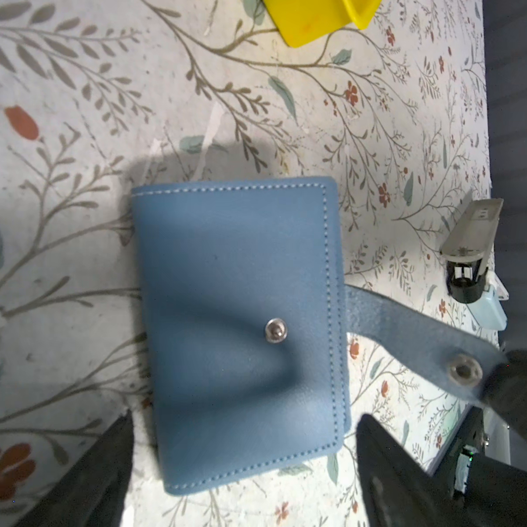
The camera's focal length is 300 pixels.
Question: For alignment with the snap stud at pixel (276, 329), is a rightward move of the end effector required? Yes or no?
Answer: Yes.

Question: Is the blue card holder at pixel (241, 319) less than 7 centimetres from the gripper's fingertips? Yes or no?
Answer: Yes.

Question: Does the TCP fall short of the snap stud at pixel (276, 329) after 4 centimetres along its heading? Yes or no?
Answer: No.

